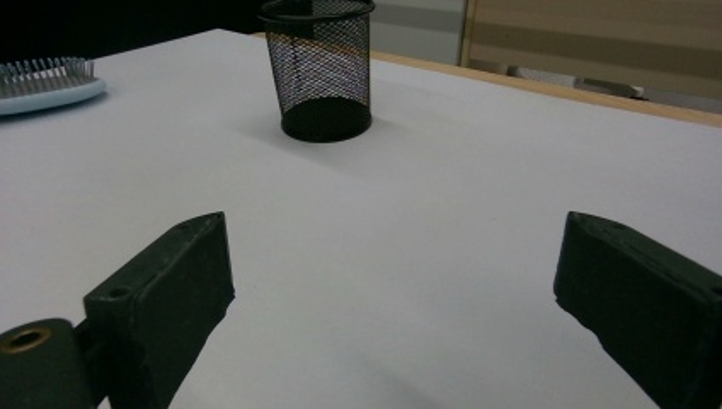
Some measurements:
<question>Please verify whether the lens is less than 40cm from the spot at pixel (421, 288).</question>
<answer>Yes.</answer>
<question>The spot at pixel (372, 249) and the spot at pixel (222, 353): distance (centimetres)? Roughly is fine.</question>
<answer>9cm.</answer>
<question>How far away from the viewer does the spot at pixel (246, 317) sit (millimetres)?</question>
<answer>175mm.</answer>
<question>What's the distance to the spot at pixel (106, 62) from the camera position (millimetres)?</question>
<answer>520mm.</answer>
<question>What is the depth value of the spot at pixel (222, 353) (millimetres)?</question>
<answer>160mm.</answer>
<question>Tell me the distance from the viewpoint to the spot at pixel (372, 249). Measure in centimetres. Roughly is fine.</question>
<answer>21cm.</answer>
